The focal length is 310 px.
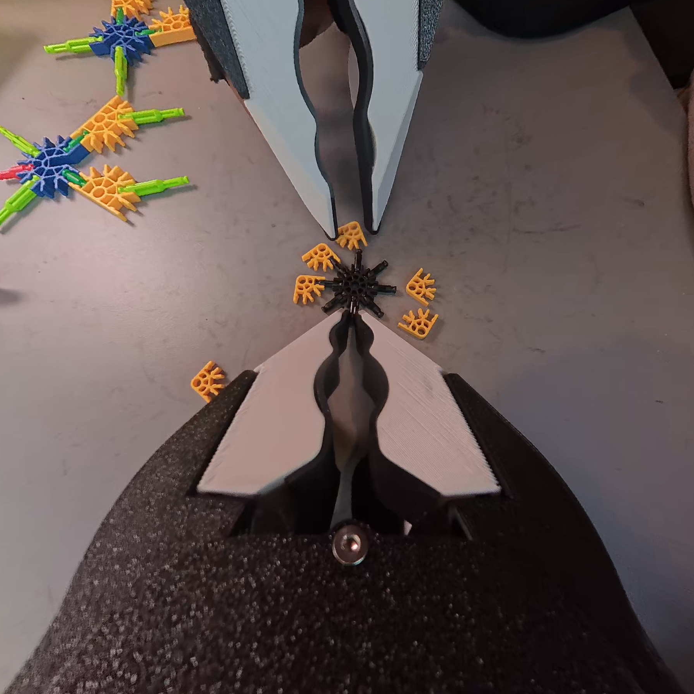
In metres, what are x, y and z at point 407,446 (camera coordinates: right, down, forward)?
(0.015, 0.024, 0.074)

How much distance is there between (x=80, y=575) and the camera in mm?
121

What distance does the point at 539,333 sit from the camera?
14.9 cm

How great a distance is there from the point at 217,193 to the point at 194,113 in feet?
0.20

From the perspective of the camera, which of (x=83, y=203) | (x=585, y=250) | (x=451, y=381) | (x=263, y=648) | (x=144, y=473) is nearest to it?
(x=263, y=648)

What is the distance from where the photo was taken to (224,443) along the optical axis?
0.246 ft

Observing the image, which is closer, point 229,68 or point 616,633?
point 616,633

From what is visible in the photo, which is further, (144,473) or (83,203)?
(83,203)

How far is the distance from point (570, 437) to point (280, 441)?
0.13m

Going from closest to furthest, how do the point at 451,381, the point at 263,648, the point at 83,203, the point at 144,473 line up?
the point at 263,648 < the point at 144,473 < the point at 451,381 < the point at 83,203

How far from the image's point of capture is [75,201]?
181mm

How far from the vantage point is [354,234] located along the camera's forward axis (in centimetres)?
16.4

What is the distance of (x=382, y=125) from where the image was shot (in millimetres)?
129

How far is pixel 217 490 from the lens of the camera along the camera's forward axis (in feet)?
0.21

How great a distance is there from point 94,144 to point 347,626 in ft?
0.83

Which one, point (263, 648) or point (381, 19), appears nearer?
point (263, 648)

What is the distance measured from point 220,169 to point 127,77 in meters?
0.10

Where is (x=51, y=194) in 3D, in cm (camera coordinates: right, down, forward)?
(-16.6, -8.6, 18.1)

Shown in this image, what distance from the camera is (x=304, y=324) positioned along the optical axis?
0.16 metres

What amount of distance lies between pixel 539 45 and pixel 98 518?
357mm

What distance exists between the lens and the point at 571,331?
14.8cm

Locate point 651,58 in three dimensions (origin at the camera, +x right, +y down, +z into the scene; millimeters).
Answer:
(190, -179, 189)

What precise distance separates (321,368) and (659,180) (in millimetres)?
217
